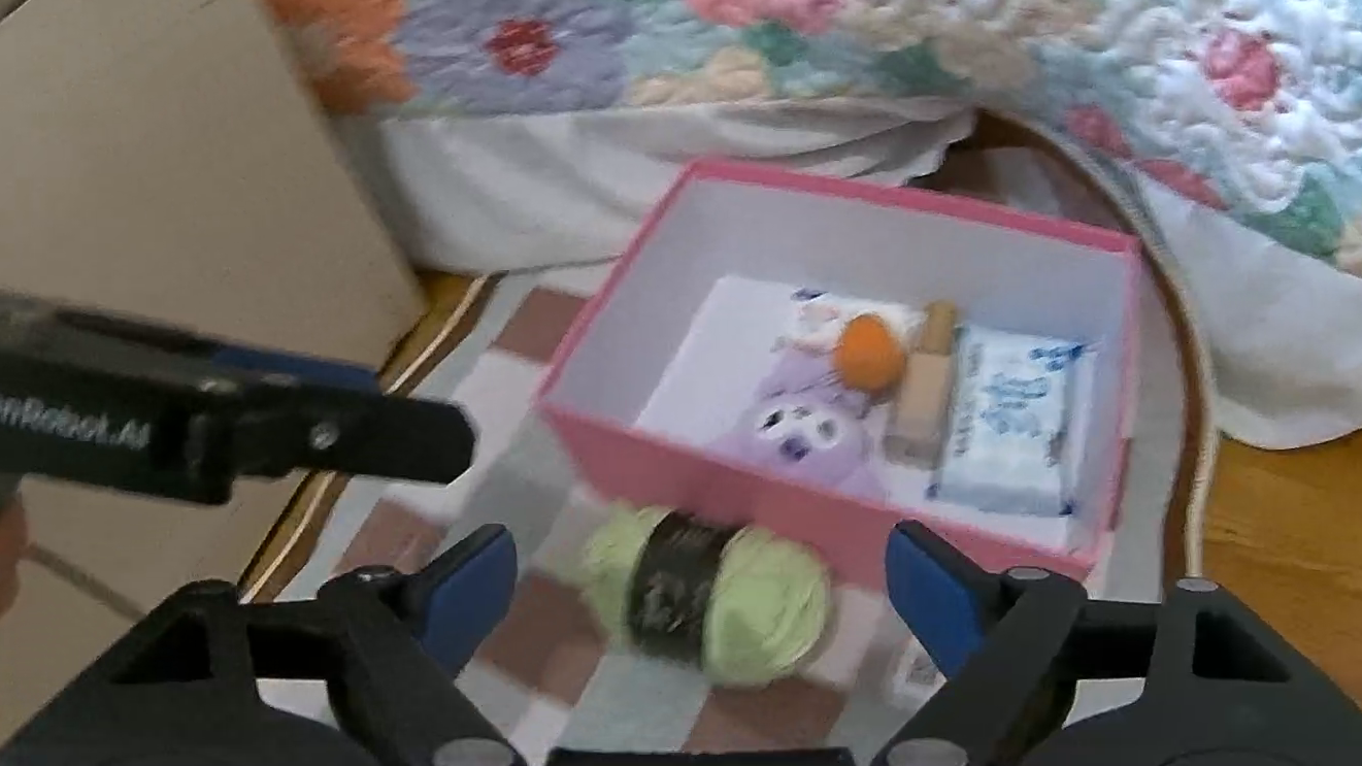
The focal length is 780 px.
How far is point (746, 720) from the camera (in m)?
0.363
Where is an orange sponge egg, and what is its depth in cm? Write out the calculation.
Pixel: (870, 359)
Edge pixels: (844, 327), (892, 387)
Span in the image = sqrt((892 - 844)^2 + (387 - 327)^2) = 77 px
Real span: about 4.4 cm
Distance = focal length * real span / span in the image = 780 * 4.4 / 77 = 44.6 cm
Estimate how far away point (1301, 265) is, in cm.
31.2
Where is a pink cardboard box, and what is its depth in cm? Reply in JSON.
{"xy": [658, 368], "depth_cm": 50.8}
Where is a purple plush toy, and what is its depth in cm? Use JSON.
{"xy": [801, 429], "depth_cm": 42.3}
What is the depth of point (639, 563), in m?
0.351
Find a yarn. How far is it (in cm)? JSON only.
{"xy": [772, 592], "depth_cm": 33.3}
